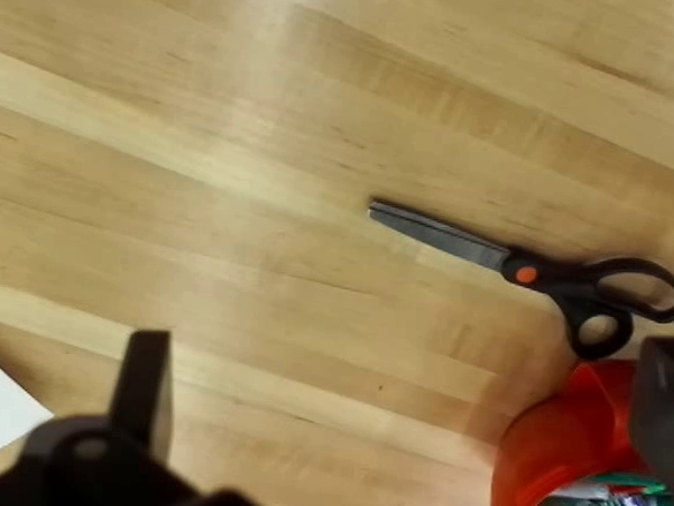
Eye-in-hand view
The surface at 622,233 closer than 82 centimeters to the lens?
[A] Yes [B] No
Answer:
A
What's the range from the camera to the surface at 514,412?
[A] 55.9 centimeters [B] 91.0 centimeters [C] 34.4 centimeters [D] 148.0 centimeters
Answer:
A
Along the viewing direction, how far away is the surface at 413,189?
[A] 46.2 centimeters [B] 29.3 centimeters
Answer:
A
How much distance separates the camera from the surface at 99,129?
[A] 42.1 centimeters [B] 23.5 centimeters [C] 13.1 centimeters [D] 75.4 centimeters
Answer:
A
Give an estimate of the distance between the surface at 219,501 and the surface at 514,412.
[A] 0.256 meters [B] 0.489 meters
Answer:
B
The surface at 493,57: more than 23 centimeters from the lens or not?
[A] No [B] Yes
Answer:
B
